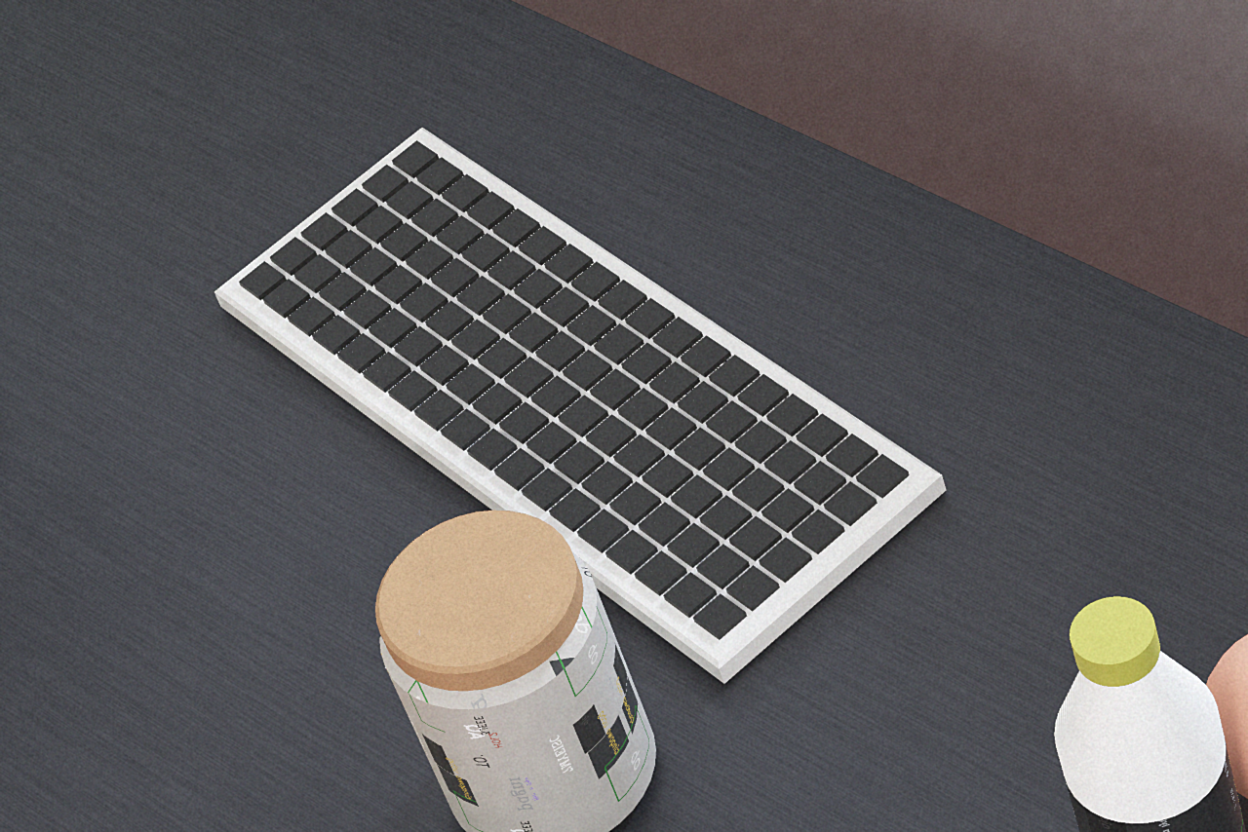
For the keyboard @ (582, 400) versus the bottle @ (1141, 733), closer to the camera is the bottle.
Of the spot at (766, 28) and the spot at (902, 238), the one nearer the lens is the spot at (902, 238).
The bottle @ (1141, 733) lies at a distance from the jar @ (514, 677) of about 0.26 m.
From the lens, the jar @ (514, 677) is about 1.61 m away.
The real-world distance between the spot at (599, 97) and the keyboard @ (582, 400) is approximately 0.21 m.
Along the camera's viewing axis, the spot at (222, 599) is 1.83 m out.
